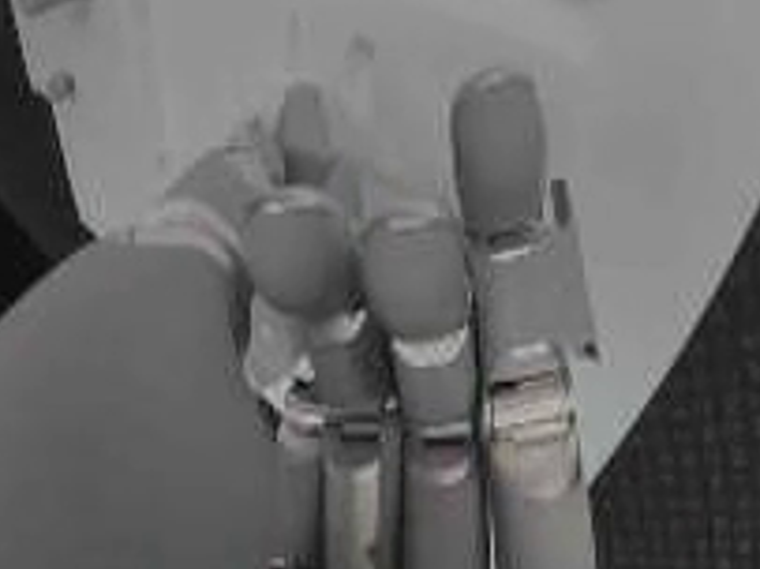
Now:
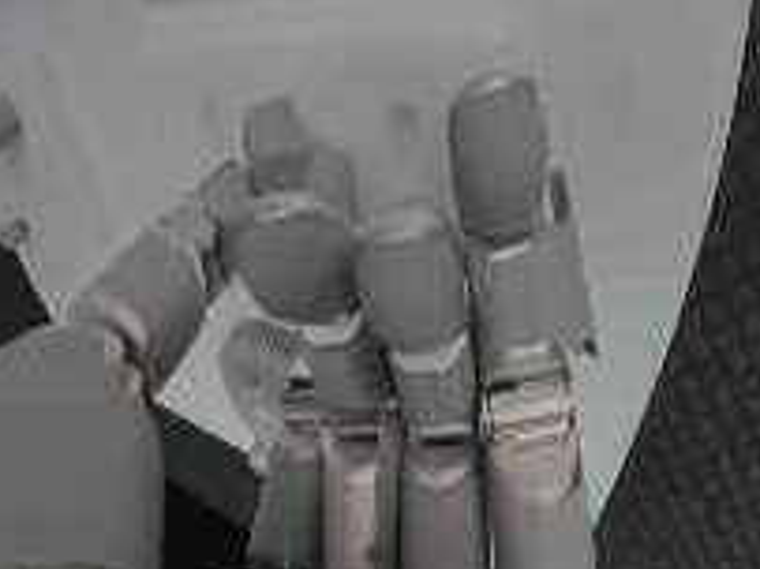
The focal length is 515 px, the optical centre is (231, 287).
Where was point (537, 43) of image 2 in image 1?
[609, 80]
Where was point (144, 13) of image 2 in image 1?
out of view
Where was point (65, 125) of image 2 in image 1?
out of view
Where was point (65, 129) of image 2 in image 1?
[141, 0]
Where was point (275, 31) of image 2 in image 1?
out of view
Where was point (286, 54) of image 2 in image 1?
[383, 2]
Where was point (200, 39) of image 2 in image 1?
out of view
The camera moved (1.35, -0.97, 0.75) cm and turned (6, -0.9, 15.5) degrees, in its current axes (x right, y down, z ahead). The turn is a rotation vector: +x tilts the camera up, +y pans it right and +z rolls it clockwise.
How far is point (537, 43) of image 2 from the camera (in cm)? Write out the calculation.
In image 1: (609, 80)
Lens distortion: too large to triangulate
Estimated depth ~ 9.8 cm
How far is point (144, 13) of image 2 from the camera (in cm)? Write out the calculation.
In image 1: out of view, so can't triangulate
Estimated depth ~ 15.7 cm
